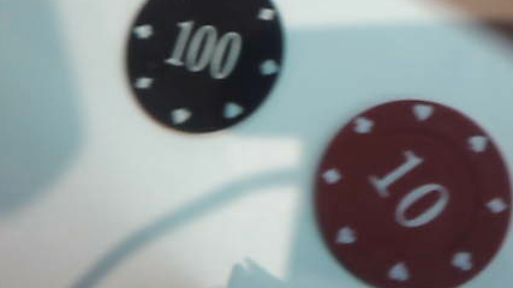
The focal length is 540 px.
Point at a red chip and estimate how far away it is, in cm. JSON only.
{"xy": [413, 207], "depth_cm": 11.0}
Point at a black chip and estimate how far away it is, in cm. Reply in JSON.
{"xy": [206, 36], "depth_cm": 12.6}
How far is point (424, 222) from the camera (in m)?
0.109
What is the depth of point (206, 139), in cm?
12.4
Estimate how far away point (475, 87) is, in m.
0.112
